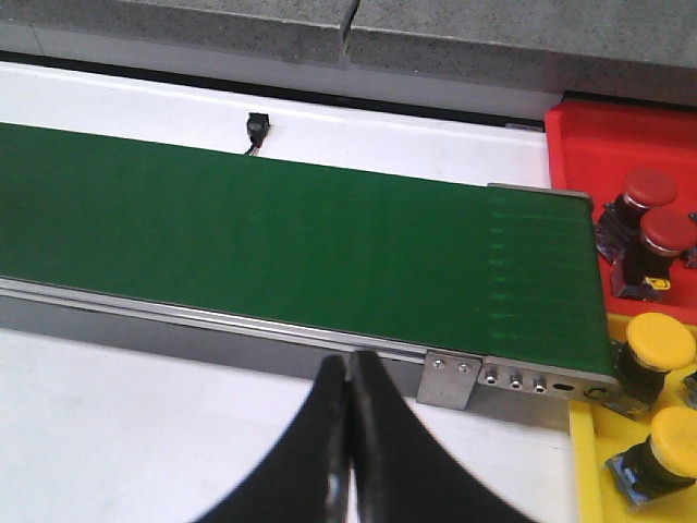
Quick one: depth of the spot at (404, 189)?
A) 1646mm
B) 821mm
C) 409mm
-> C
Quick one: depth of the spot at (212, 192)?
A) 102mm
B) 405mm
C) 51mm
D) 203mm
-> B
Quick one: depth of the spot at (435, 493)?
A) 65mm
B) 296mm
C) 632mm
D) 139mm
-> A
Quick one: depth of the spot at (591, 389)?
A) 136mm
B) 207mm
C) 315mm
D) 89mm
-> C
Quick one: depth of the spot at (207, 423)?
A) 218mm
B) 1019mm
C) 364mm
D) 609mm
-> C
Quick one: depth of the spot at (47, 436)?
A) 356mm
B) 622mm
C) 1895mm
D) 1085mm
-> A
